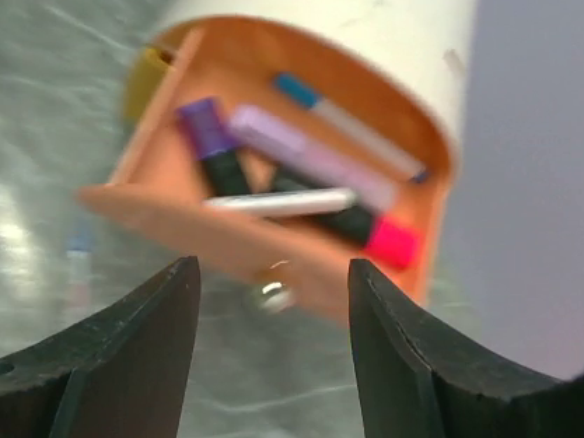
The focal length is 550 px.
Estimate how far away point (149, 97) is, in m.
0.36
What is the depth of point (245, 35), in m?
0.33
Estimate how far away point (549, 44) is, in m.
0.48
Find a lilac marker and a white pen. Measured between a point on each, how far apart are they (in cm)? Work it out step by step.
Lilac marker: at (256, 128), depth ≈ 32.3 cm
White pen: at (315, 202), depth ≈ 32.4 cm
Offset across the image ≈ 5.5 cm
Depth offset = 32.4 - 32.3 = 0.1 cm
Distance = sqrt(offset across the image^2 + depth offset^2) = sqrt(5.5^2 + 0.1^2) = 5.5 cm
